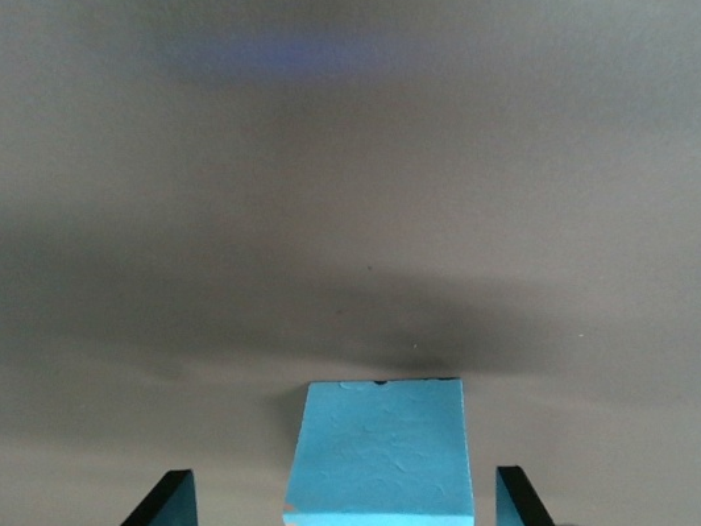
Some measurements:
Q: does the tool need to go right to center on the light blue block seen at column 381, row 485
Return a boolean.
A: True
